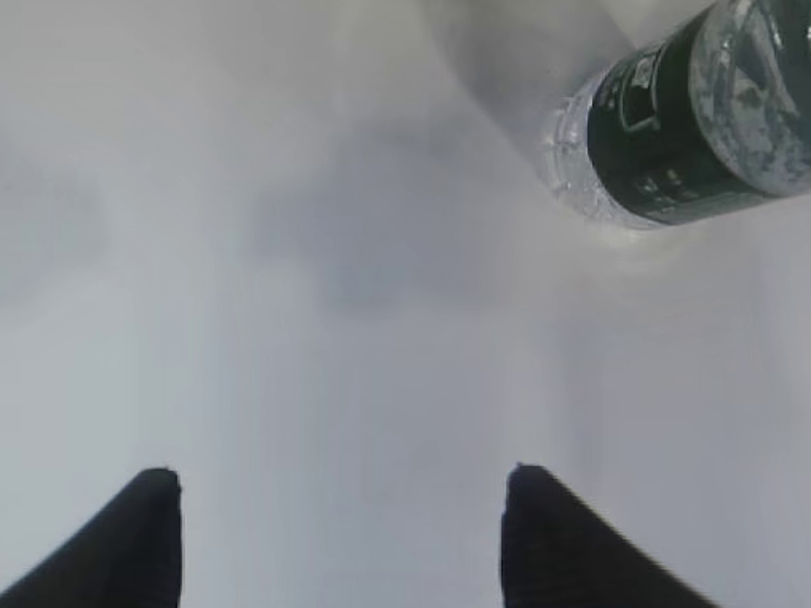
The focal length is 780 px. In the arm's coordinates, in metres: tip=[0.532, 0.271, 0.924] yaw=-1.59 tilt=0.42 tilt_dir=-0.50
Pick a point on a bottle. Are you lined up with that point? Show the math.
Bottle: at (714, 120)
Where the gripper would land: (251, 416)
Error right in the picture ≈ 0.102 m
Error up in the picture ≈ 0.080 m
Picture right, in the arm's axes = (cos(yaw), sin(yaw)) = (cos(-1.59), sin(-1.59)) = (-0.019, -1.000)
Picture up, in the arm's axes = (-sin(yaw), cos(yaw)) = (1.000, -0.019)
Move = error right × picture right + error up × picture up = 0.102 × (-0.019, -1.000) + 0.080 × (1.000, -0.019) = (0.078, -0.104) m
Target = tip + move = (0.532, 0.271) + (0.078, -0.104) = (0.610, 0.167) m
Length of the move = √(0.078² + (-0.104)²) = 0.130 m
Lined up (within 0.02 m)? 0.130 ≥ 0.02, so no
